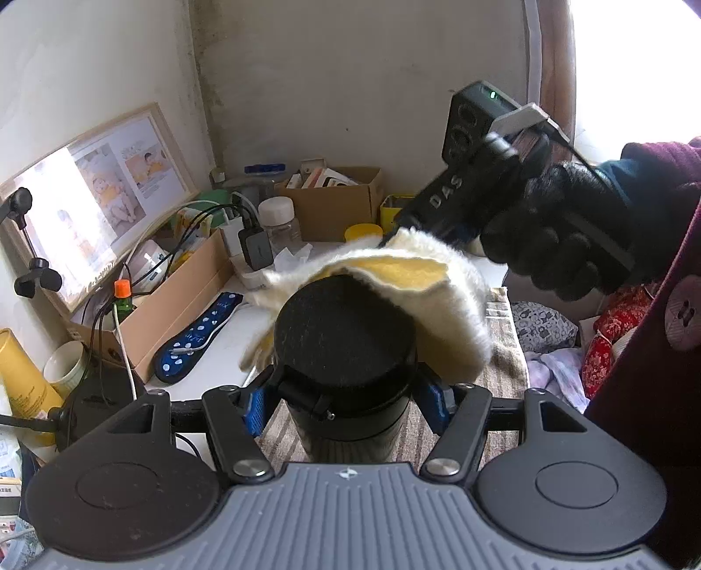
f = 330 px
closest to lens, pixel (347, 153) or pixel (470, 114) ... pixel (470, 114)
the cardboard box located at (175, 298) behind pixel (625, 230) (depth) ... 27 cm
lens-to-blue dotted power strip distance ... 44 cm
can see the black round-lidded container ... YES
